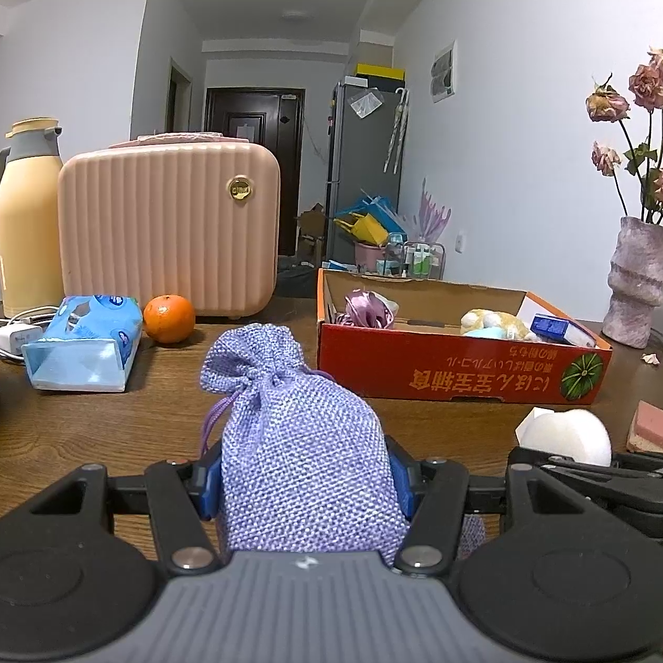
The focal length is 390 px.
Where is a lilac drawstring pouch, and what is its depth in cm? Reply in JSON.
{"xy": [306, 472], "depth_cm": 10.6}
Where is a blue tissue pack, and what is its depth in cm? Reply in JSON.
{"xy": [90, 353], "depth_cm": 31.8}
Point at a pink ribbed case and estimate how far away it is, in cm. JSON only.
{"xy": [152, 221], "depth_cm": 44.8}
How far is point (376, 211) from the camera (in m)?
2.563
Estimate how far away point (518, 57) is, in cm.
110.0
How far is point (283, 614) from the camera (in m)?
0.047
